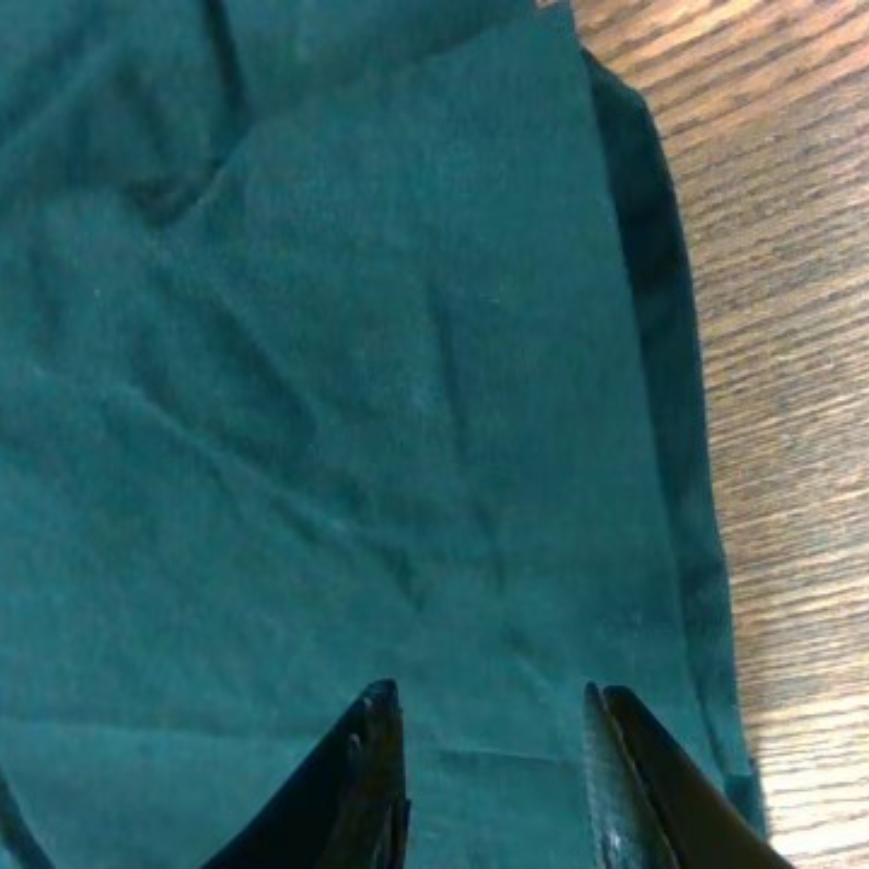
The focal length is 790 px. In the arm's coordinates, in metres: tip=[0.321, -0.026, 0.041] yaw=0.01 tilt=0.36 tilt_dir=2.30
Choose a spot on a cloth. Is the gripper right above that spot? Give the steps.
Cloth: pixel (225, 426)
Where the gripper would land: (580, 579)
Offset right in the picture ≈ -0.074 m
Offset up in the picture ≈ 0.025 m
Picture right, in the arm's axes = (cos(yaw), sin(yaw)) = (cos(0.01), sin(0.01)) = (1.000, 0.010)
Picture up, in the arm's axes = (-sin(yaw), cos(yaw)) = (-0.010, 1.000)
Move = offset right × picture right + offset up × picture up = -0.074 × (1.000, 0.010) + 0.025 × (-0.010, 1.000) = (-0.074, 0.024) m
New position = tip + move = (0.321, -0.026) + (-0.074, 0.024) = (0.247, -0.002) m
Length of the move = √((-0.074)² + 0.024²) = 0.078 m
Lined up (within 0.02 m)? 0.078 ≥ 0.02, so no
